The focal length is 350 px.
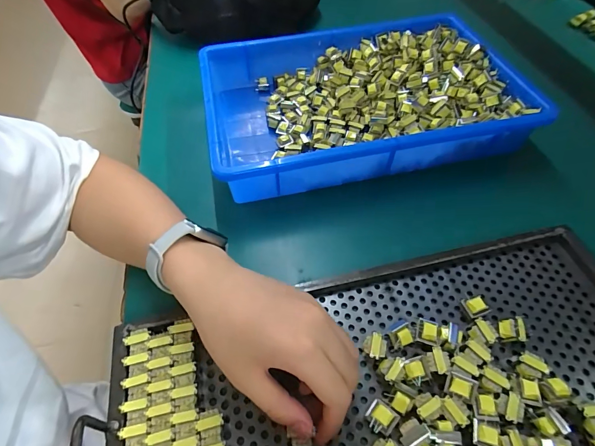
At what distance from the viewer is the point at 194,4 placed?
0.567 meters

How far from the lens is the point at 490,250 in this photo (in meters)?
0.326

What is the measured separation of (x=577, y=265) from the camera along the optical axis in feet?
1.056

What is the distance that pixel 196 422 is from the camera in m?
0.243

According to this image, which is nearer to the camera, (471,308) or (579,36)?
(471,308)

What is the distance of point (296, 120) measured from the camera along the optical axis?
1.426 ft

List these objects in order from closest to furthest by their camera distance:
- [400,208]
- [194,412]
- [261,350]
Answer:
[261,350] → [194,412] → [400,208]

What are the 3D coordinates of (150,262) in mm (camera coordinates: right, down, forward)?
(-111, 30, 261)

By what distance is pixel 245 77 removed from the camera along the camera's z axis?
490 millimetres

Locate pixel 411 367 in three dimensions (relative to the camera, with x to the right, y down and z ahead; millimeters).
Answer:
(86, 108, 262)

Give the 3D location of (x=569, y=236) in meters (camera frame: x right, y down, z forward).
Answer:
(0.257, 0.013, 0.330)

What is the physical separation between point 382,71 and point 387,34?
0.181ft

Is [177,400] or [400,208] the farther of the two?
[400,208]

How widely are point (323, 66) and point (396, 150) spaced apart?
0.208m

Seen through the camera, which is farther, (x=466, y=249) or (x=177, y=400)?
(x=466, y=249)

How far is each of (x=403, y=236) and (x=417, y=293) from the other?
0.128 m

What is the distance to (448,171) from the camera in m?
0.405

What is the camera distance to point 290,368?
215 millimetres

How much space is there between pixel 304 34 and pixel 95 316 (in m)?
1.076

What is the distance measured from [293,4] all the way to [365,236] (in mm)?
469

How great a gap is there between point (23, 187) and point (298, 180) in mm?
235

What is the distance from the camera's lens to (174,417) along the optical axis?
245 millimetres

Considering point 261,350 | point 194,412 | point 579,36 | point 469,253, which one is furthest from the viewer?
point 579,36
